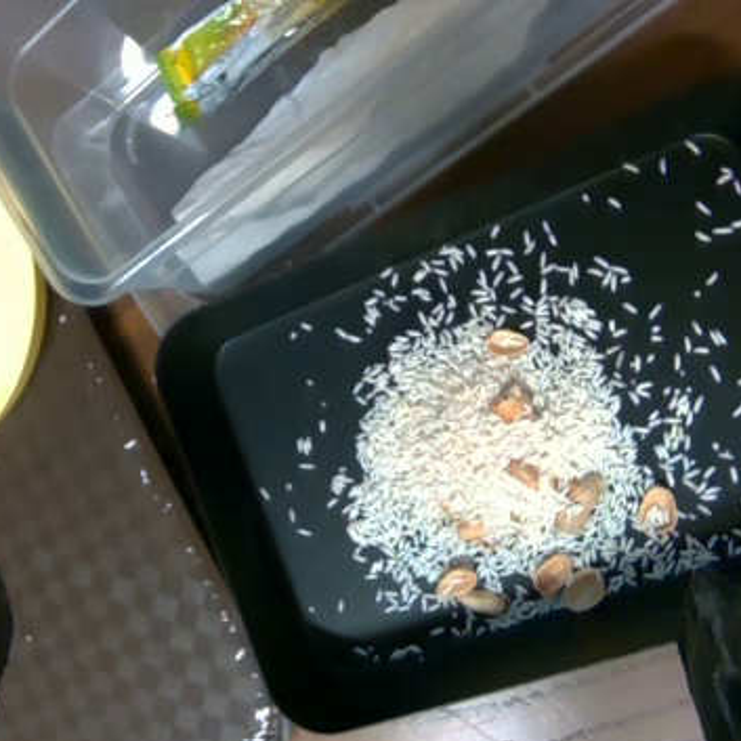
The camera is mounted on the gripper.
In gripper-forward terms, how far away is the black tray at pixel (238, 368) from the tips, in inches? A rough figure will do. approx. 9 in
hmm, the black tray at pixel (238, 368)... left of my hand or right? left
